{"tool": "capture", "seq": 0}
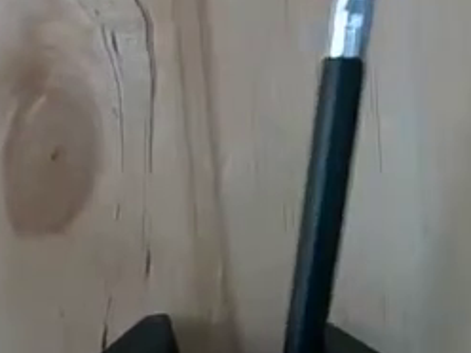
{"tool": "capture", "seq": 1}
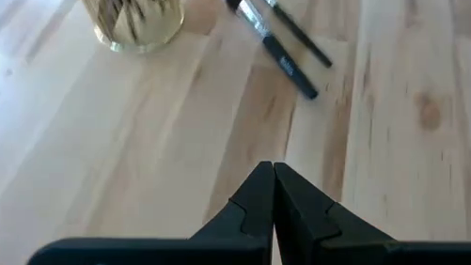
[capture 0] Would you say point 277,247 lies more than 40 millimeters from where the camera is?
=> yep
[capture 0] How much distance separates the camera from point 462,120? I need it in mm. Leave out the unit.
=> 103
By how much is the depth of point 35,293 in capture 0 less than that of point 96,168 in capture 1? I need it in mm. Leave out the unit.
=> 124
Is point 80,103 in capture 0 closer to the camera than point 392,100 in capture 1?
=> yep
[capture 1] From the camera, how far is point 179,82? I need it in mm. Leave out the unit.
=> 252
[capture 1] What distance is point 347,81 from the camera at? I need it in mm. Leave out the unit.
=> 255
